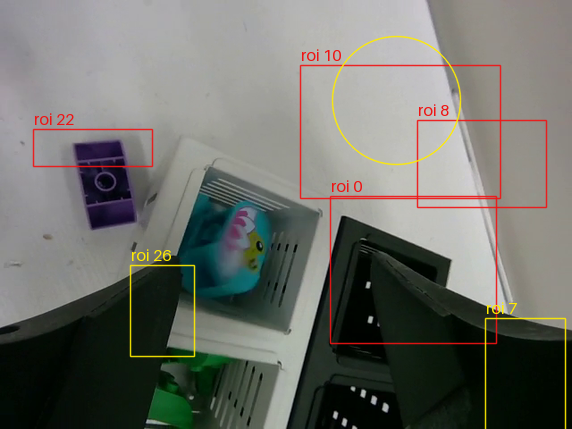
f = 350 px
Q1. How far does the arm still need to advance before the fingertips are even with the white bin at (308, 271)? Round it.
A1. 3 centimetres

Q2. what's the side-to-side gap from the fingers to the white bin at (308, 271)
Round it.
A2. right: 2 centimetres

